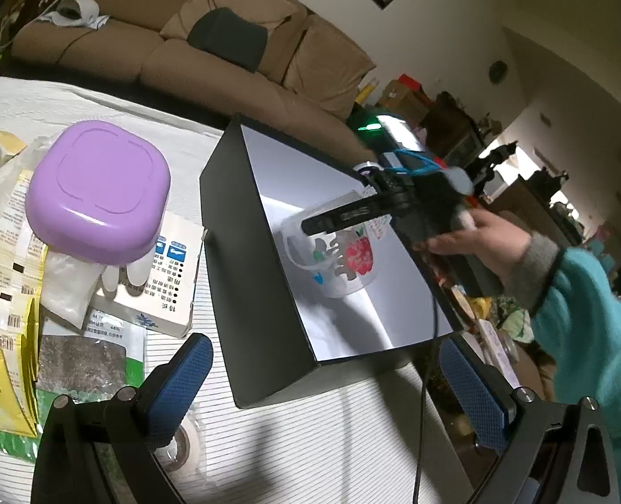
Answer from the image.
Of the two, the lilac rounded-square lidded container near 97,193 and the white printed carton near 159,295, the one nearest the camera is the lilac rounded-square lidded container.
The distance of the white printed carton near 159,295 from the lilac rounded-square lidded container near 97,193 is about 9.9 cm.
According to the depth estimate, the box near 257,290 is 19.7 cm from the camera.
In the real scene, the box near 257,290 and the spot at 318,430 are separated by 16.2 cm, point to point.
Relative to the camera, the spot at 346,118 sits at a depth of 156.8 cm.
